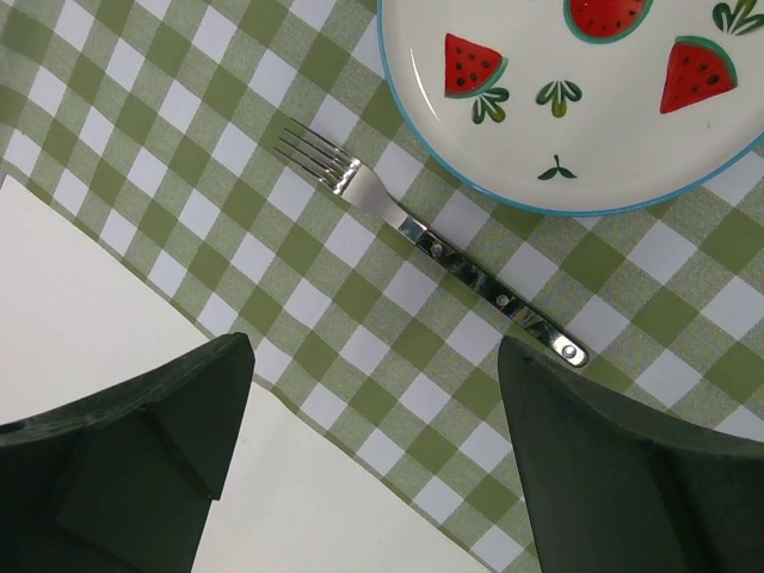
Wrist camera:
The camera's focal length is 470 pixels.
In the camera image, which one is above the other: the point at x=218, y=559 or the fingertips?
The fingertips appear above the point at x=218, y=559 in the camera image.
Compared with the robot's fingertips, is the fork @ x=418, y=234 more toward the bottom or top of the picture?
The fork @ x=418, y=234 is nearer the top of the picture than the robot's fingertips.
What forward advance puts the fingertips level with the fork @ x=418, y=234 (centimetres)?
Along where the gripper points, the separation between its tips and the fork @ x=418, y=234 is 11.1cm.
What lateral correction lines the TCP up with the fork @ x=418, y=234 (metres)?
The side-to-side move that centers the gripper on the fork @ x=418, y=234 is 0.021m to the right.
